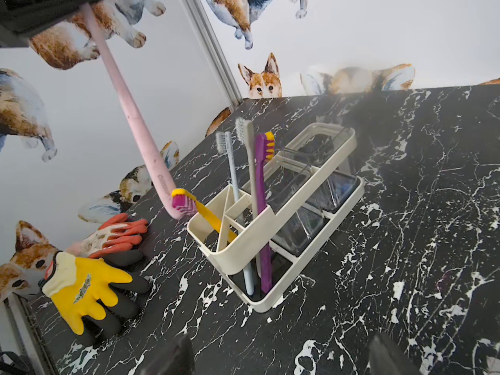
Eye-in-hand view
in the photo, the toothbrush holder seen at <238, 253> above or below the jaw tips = above
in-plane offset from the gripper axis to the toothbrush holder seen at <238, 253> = left by 0.04 m; down by 0.07 m
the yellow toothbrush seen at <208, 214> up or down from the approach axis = down
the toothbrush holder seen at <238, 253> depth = 0.26 m
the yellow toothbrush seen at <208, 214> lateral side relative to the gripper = left
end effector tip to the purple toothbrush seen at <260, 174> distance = 0.17 m
